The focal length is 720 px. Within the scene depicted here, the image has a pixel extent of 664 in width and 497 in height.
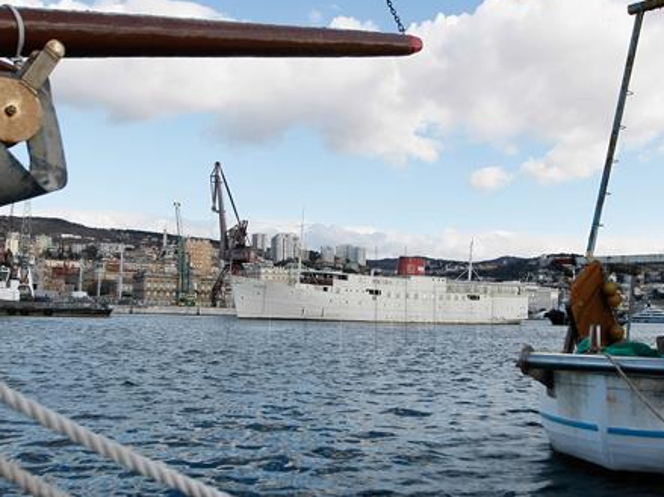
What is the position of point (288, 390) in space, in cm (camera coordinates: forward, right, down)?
(2077, -127, 416)

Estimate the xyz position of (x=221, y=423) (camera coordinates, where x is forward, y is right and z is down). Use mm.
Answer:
(14268, -2212, 3531)

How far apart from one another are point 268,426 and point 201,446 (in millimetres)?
2447

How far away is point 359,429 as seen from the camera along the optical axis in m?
14.1

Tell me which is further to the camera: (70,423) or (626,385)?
(626,385)

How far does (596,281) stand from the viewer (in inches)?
490

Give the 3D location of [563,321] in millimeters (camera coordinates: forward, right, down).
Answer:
(12016, 3883, 1230)

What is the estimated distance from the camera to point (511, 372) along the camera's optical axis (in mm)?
30225

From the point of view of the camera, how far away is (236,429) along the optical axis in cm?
1366

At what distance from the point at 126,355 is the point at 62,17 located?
3022 centimetres

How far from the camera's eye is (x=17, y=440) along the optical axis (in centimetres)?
1125

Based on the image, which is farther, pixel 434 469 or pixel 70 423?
pixel 434 469

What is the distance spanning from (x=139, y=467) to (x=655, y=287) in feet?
49.0

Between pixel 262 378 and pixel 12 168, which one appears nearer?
pixel 12 168

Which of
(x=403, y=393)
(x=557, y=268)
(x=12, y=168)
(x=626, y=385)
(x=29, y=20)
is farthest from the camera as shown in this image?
(x=403, y=393)

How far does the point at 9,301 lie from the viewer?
7860cm

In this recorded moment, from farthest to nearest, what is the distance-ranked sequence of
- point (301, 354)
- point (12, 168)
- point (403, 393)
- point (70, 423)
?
point (301, 354) → point (403, 393) → point (12, 168) → point (70, 423)

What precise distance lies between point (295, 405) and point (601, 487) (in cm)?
902

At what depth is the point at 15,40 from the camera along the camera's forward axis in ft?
11.0

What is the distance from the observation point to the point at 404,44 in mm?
4422

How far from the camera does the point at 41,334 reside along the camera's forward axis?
4788 cm

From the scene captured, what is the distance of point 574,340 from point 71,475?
8356 mm

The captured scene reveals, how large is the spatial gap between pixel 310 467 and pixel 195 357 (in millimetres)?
23268
